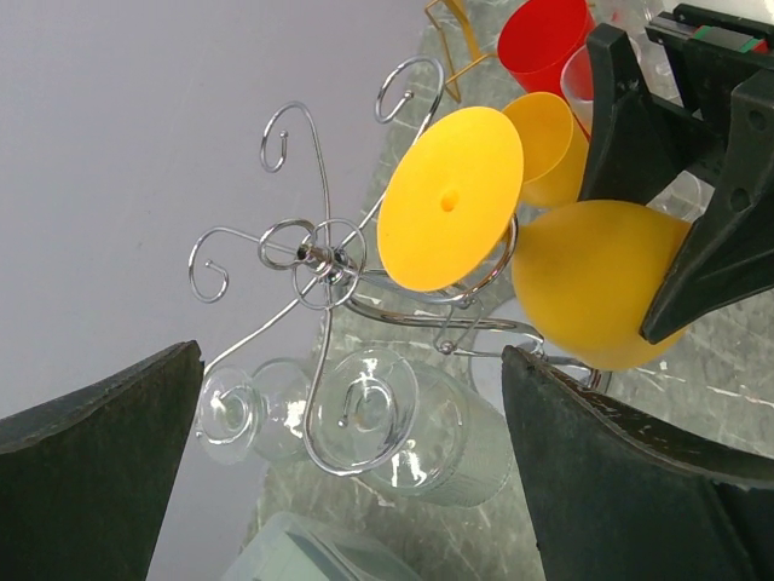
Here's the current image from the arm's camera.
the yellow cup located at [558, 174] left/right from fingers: right: 15.5 cm
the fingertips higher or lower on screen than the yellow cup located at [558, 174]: lower
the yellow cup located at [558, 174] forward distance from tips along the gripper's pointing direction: 26.0 cm
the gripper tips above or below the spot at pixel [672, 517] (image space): above
